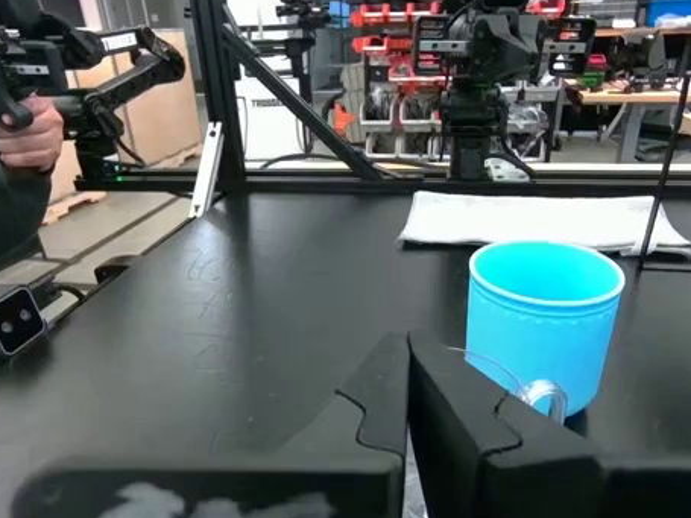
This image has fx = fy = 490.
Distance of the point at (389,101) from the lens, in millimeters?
2322mm.
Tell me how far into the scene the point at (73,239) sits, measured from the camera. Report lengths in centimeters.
302.7cm.
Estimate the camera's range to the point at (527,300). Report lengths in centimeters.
25.7cm.
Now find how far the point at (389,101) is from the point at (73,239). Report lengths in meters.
2.100m.
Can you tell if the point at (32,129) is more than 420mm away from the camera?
Yep.
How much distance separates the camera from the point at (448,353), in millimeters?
91mm.
